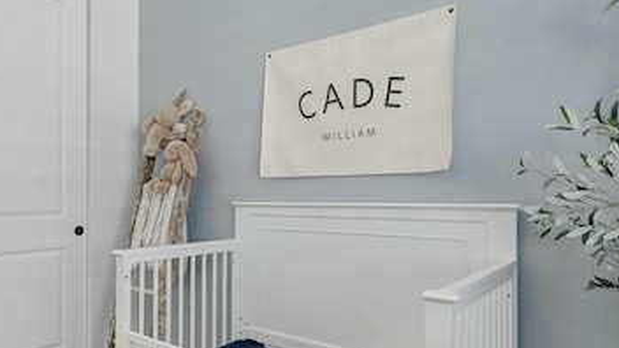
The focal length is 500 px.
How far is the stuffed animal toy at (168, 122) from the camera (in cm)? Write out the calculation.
Endpoints: (142, 151), (194, 101)
True span ~ 36.8 cm
Span in pixels = sqrt((194 - 142)**2 + (151 - 101)**2) = 72 px
Distance = focal length * true span / span in pixels = 500 * 36.8 / 72 = 255.6 cm
